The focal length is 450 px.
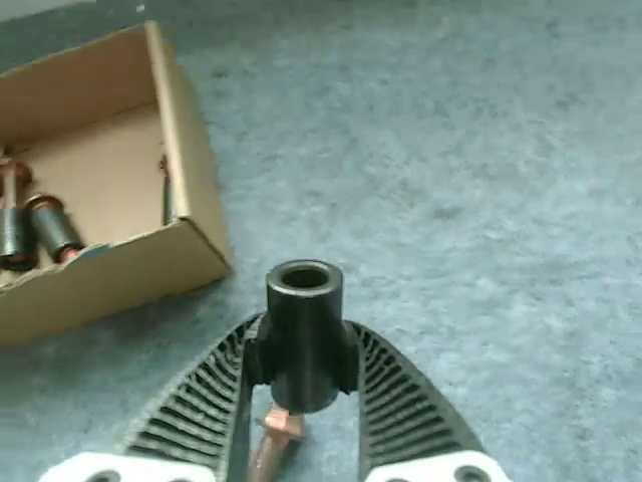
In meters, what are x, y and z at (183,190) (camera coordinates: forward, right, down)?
(0.184, -0.061, -0.021)

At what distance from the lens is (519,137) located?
22.8 centimetres

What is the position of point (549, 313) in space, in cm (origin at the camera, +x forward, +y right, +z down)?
(18.1, 8.7, 2.9)

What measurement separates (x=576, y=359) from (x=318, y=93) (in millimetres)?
196

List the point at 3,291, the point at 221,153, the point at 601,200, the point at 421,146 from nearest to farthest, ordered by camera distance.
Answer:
the point at 3,291, the point at 601,200, the point at 421,146, the point at 221,153

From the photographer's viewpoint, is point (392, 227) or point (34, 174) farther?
point (34, 174)

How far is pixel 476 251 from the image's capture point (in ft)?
0.66

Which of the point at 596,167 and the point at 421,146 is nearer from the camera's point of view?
the point at 596,167

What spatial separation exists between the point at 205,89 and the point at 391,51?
4.80 inches

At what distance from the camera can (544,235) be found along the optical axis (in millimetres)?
199

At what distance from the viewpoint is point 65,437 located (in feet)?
0.64

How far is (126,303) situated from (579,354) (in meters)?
0.20

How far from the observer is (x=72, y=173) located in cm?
27.6

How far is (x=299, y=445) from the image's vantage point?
0.17 m

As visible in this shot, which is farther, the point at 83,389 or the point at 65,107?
the point at 65,107

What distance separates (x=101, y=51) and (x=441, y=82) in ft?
0.65

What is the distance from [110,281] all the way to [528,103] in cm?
22.1

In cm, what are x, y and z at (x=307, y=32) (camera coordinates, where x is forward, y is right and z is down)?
(30.5, -1.7, -14.0)

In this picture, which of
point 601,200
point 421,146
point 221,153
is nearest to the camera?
point 601,200

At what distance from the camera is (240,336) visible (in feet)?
0.36

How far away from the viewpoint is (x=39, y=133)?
0.29 metres

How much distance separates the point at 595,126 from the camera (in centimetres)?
22.3

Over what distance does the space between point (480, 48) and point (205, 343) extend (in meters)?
0.22
